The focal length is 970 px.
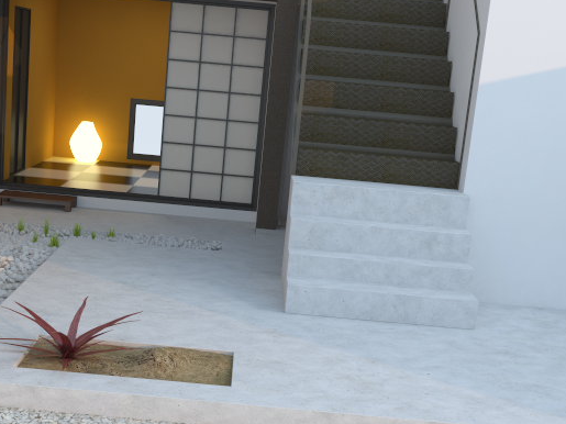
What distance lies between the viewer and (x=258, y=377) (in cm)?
463

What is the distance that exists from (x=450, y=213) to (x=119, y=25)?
6.61m

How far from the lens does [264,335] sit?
5350 millimetres

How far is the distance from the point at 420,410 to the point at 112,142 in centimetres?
830

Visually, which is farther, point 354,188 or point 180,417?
point 354,188

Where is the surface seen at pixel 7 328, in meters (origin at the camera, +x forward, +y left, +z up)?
(4.99, 1.45, -0.61)

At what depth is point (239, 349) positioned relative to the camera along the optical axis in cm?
504

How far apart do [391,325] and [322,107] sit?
1975 millimetres

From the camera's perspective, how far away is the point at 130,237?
816cm

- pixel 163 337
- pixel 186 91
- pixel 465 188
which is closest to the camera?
pixel 163 337

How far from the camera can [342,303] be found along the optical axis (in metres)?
5.88

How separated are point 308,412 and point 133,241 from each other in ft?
13.0

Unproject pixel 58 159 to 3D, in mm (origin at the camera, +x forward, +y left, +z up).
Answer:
(11741, 2727, 634)

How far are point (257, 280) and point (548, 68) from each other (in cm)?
236

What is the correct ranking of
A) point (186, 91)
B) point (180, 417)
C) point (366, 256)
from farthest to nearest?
point (186, 91), point (366, 256), point (180, 417)

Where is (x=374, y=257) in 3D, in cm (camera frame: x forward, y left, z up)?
(615, -57, -29)

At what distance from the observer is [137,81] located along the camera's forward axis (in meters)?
11.9

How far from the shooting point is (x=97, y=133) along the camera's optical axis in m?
11.8

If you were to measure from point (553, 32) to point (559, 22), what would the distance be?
7 centimetres

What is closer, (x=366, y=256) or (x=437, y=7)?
(x=366, y=256)

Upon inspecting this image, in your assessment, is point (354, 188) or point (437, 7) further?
point (437, 7)

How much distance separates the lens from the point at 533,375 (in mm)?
5120

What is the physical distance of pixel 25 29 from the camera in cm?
1023
